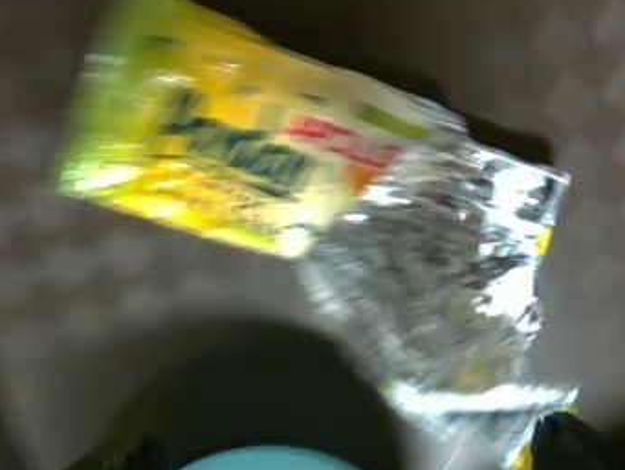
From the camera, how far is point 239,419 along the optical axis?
183mm

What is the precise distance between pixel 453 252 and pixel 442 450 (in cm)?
6.4

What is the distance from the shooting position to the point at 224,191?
16.0cm

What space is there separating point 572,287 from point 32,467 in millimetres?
174

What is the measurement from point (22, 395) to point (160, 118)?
9.5 centimetres

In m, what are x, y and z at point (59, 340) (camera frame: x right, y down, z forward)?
(-0.073, 0.031, 0.179)

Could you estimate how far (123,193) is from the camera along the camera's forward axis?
0.160 metres

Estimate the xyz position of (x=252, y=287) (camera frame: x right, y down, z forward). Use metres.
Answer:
(-0.017, 0.015, 0.175)

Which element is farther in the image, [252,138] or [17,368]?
[17,368]

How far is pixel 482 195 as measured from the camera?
169 mm

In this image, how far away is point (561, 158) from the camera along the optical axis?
0.166 meters

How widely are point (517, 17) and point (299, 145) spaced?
0.228ft

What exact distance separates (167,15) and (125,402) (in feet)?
0.366

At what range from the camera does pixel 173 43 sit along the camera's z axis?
15.2 centimetres

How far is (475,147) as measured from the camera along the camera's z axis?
166 mm

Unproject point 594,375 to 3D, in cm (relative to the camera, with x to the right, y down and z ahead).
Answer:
(8.8, 4.4, 18.0)

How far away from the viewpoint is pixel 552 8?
15.8cm

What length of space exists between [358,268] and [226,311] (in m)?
0.040

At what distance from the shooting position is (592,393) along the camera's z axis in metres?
0.181

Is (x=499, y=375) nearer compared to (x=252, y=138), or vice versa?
(x=252, y=138)
